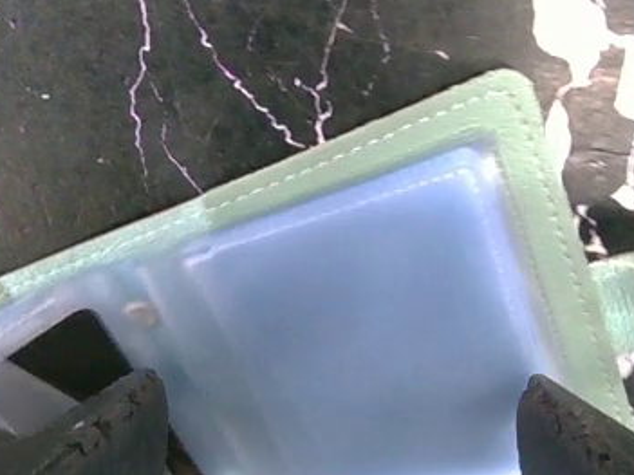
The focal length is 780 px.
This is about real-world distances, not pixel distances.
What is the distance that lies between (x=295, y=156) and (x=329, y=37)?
21mm

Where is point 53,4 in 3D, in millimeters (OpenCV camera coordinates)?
(-42, -37, 129)

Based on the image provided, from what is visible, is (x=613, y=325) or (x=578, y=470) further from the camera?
(x=613, y=325)

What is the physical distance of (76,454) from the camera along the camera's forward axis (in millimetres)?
101

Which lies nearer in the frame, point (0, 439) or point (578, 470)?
point (578, 470)

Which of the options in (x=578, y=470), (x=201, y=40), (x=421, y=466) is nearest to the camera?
(x=578, y=470)

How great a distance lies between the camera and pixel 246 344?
0.15 meters

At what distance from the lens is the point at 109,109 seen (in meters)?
0.14

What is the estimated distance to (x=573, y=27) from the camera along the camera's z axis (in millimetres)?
129

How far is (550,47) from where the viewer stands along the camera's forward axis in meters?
0.13

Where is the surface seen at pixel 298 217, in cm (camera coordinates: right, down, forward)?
(-0.3, -0.3, 14.1)

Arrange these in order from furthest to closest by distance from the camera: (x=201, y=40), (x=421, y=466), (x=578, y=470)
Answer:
(x=421, y=466)
(x=201, y=40)
(x=578, y=470)

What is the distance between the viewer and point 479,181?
13.8 cm

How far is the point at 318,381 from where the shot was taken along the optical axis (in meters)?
0.15

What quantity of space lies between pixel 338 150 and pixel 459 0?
0.103 ft

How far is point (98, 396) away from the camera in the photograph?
0.417ft

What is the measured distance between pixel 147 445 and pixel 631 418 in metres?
0.10

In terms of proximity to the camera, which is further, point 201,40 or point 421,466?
point 421,466

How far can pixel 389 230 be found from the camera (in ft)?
0.46

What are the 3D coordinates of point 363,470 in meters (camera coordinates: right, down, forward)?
(0.010, 0.049, 0.161)

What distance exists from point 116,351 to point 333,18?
7.5cm

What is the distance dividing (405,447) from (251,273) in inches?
1.93
